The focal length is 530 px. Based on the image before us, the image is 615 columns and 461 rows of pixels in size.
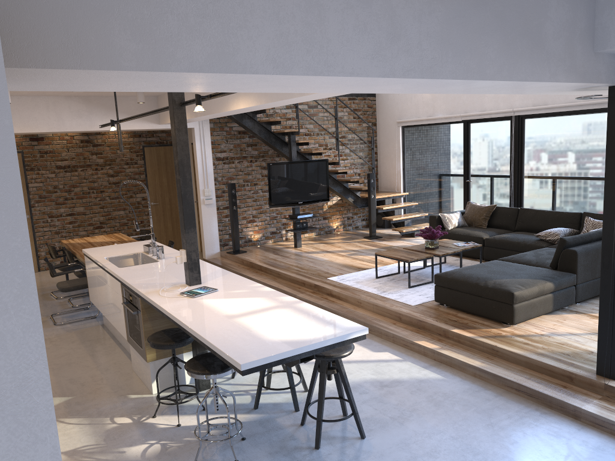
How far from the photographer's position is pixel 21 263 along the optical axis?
3.20ft

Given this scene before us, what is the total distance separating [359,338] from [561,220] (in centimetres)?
532

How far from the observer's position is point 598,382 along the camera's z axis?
381cm

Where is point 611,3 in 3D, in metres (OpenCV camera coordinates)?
(1.78, -1.37, 3.11)

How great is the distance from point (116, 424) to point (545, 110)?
702 centimetres

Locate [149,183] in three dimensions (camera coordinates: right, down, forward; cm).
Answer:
(-308, -106, 1036)

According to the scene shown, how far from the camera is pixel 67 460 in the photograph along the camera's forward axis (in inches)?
139

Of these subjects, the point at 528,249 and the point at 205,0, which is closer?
the point at 205,0

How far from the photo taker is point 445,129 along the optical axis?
9.54 m

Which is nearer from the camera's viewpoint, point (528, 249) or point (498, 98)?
point (528, 249)

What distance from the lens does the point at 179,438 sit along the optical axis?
373cm

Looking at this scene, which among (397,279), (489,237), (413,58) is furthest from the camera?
(489,237)

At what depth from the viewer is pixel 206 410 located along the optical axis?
3.61m

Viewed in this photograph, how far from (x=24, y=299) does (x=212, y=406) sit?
341cm

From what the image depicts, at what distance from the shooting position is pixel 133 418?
4041 millimetres

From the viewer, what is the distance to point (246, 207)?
31.5ft

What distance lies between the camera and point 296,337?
3012 mm

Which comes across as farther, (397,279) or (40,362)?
(397,279)

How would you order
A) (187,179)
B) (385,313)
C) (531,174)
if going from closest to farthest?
(187,179) → (385,313) → (531,174)

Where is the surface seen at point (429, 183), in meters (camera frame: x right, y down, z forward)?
(2.31, -1.04, 10.05)

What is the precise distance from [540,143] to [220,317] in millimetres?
6445

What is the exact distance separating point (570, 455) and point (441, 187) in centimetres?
695

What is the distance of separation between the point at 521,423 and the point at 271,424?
1747 mm
